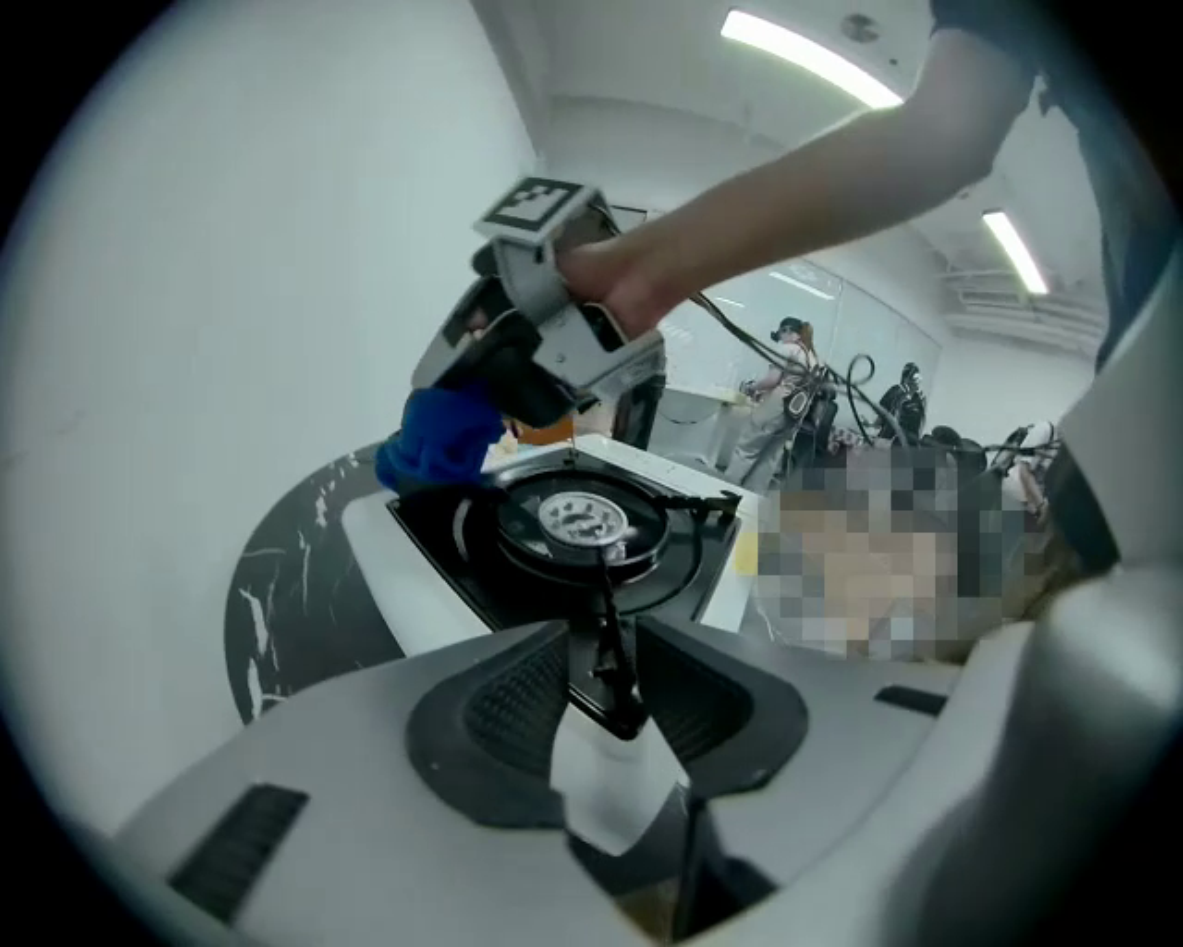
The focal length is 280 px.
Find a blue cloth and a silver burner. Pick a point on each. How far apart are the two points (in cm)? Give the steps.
Blue cloth: at (446, 435), depth ≈ 18.0 cm
Silver burner: at (585, 520), depth ≈ 19.9 cm
Difference across the image ≈ 11.4 cm
Depth difference = 19.9 - 18.0 = 1.9 cm
Straight-line distance = sqrt(difference across the image^2 + depth difference^2) = sqrt(11.4^2 + 1.9^2) = 11.6 cm
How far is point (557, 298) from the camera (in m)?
0.140
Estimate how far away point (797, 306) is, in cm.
232.8
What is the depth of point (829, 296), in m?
2.221
